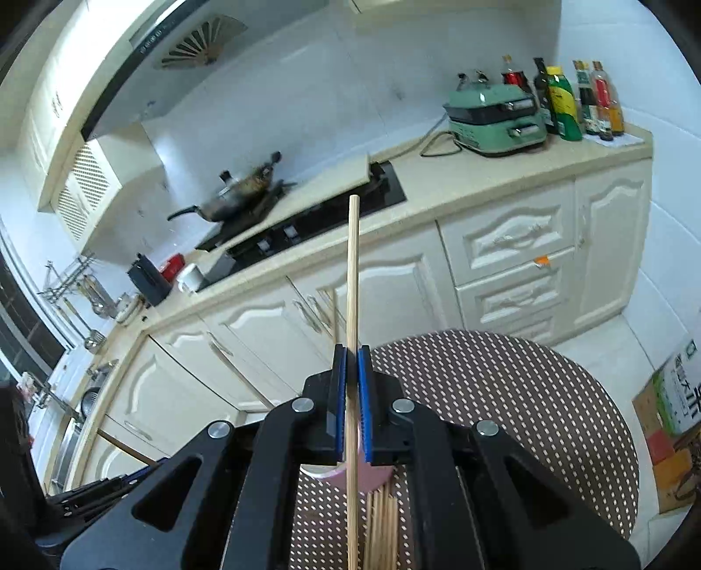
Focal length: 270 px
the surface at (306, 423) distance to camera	7.5 cm.
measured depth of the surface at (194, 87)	79.3 cm.
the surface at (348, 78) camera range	80.8 cm.
